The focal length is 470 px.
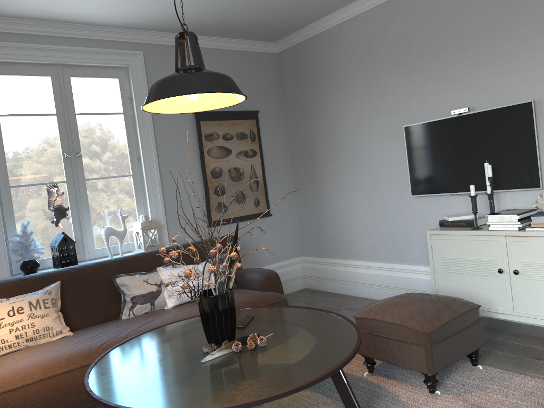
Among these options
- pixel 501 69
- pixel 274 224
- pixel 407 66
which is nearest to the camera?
pixel 501 69

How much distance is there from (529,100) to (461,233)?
1.01m

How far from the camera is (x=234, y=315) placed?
7.45 ft

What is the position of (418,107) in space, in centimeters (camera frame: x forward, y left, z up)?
(391, -122, 78)

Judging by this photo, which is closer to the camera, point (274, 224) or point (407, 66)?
point (407, 66)

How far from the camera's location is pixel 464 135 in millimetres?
3588

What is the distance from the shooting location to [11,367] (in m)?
2.54

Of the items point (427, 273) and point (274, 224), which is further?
point (274, 224)

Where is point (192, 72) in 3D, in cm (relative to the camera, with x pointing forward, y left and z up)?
(207, 35, 56)

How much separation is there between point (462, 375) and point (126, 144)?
3.22 meters

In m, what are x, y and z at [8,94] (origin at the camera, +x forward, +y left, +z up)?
(3.68, 2.06, 0.83)

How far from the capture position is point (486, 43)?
3.40m

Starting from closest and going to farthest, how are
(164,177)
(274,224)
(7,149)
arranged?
(7,149) → (164,177) → (274,224)

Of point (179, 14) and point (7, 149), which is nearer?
point (7, 149)

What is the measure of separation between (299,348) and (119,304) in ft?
5.88

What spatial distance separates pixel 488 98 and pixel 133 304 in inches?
116

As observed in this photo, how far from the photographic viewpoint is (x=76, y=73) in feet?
13.1

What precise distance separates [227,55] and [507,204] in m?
3.01

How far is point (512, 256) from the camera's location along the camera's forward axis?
292 cm

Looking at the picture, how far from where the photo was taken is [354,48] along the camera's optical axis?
4.37 metres

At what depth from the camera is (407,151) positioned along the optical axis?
4007 millimetres

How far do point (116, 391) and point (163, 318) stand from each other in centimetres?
120

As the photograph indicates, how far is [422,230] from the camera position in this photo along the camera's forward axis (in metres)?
4.04
